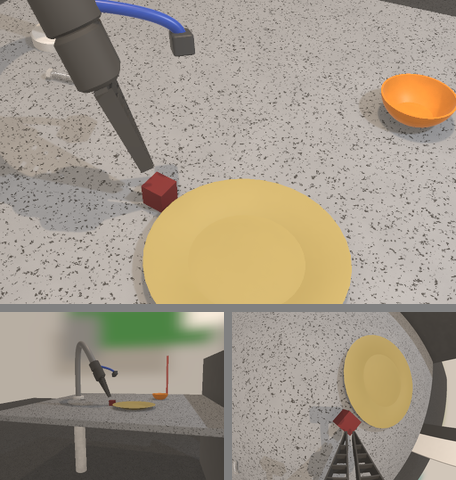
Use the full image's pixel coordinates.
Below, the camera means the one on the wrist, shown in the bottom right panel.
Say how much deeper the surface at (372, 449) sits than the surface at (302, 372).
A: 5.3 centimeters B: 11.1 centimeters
A
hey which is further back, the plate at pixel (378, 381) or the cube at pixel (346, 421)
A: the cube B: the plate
B
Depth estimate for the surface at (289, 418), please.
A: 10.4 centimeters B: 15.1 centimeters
B
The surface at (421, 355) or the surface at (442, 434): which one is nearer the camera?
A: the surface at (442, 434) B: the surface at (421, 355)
B
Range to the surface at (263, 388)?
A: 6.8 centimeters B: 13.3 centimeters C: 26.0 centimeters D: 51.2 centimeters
B
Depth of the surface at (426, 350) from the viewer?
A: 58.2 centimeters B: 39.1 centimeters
B
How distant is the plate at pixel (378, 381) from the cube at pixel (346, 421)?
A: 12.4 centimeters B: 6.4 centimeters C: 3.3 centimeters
A
